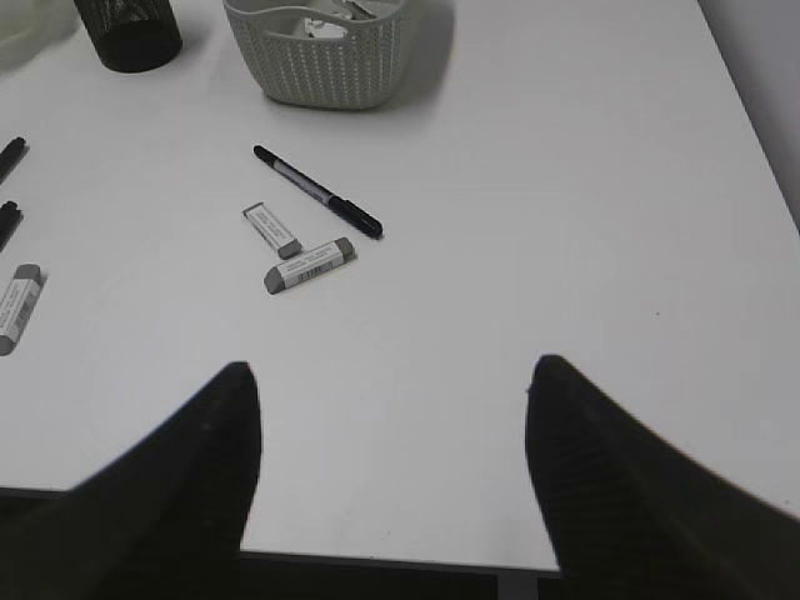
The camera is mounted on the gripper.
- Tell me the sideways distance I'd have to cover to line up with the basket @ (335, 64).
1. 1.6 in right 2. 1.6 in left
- 2. 1.6 in left
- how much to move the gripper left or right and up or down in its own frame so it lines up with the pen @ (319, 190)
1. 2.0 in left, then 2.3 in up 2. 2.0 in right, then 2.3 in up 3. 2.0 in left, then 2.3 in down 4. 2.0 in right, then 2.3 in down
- 3. 2.0 in left, then 2.3 in down
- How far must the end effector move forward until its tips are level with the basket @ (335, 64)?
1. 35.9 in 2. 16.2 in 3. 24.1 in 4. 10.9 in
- 2. 16.2 in
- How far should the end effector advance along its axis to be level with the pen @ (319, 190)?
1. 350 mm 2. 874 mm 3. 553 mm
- 1. 350 mm
